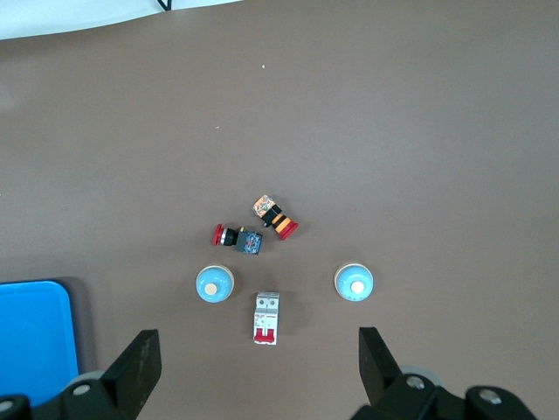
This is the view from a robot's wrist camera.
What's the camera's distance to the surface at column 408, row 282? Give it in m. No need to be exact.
~0.58 m.

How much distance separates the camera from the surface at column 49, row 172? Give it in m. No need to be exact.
~0.59 m.

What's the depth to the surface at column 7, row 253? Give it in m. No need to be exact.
~0.60 m.

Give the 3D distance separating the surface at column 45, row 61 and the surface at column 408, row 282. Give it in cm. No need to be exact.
~73 cm.

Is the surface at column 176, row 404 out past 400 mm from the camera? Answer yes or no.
Yes.

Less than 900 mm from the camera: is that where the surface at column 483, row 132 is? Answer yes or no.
Yes.

